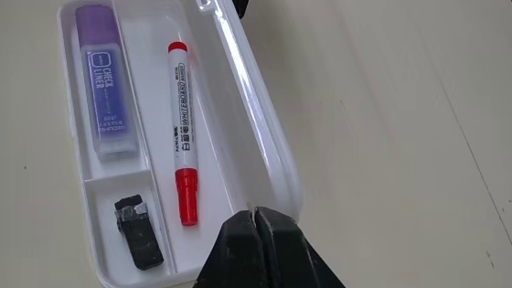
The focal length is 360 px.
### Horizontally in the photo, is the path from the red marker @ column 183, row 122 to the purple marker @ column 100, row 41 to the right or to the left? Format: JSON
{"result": "left"}

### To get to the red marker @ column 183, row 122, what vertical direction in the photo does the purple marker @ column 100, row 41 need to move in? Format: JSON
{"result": "down"}

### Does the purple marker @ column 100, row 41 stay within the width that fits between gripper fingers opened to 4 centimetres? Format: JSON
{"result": true}

